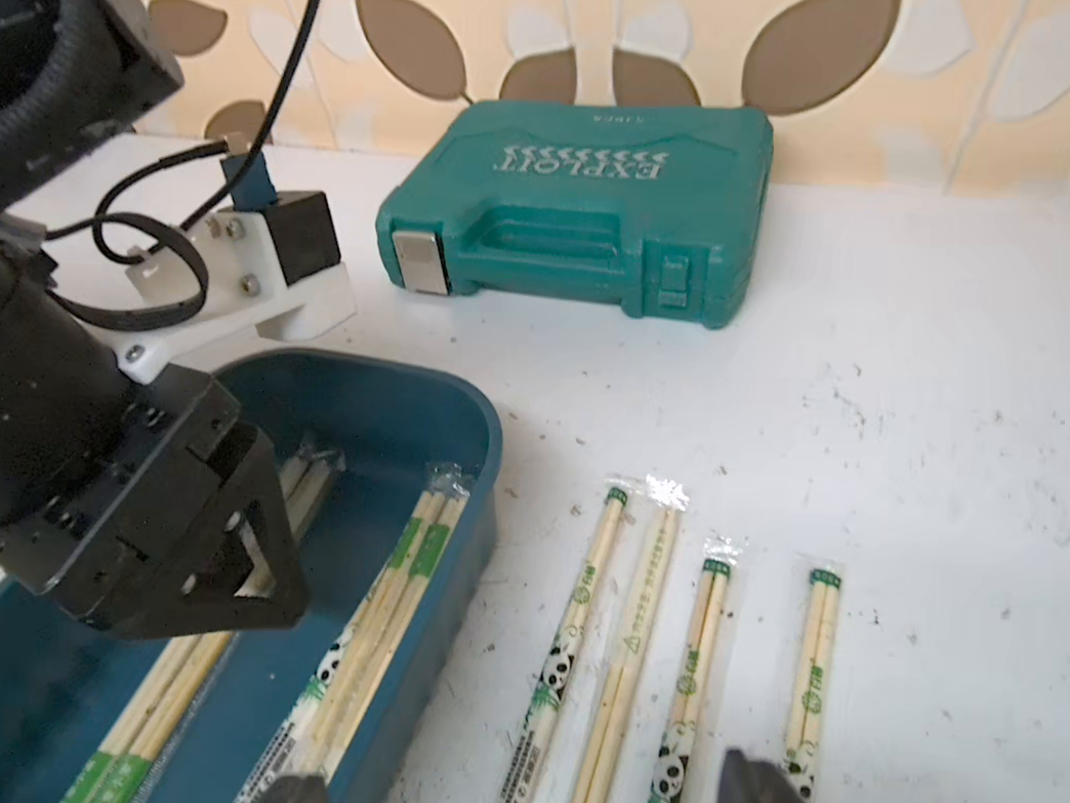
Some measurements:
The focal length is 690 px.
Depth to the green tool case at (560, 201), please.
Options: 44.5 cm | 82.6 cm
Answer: 44.5 cm
